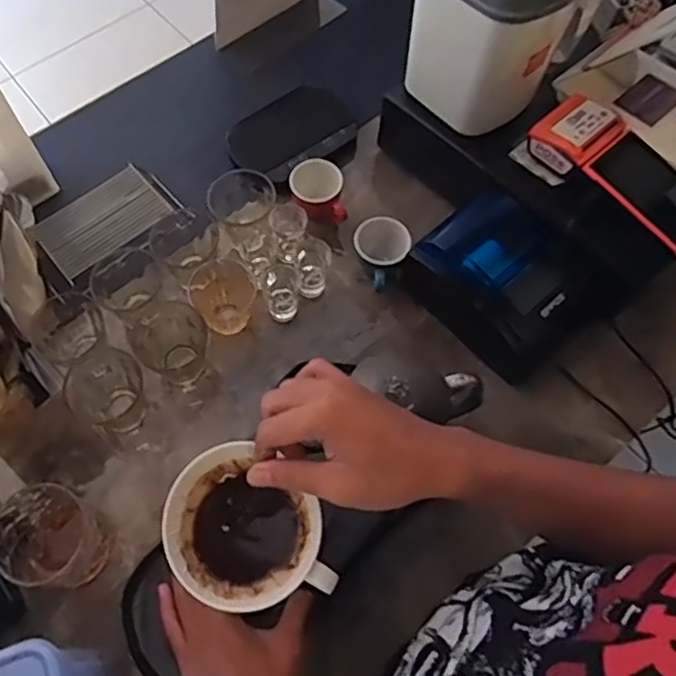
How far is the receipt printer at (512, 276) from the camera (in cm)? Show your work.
Endpoints: (438, 226), (565, 341)
Real size ≈ 18.7 cm
Apparent size = sqrt((565 - 438)^2 + (341 - 226)^2) = 171 px
Focal length ≈ 620 px
Depth = focal length * real size / apparent size = 620 * 18.7 / 171 = 67.8 cm
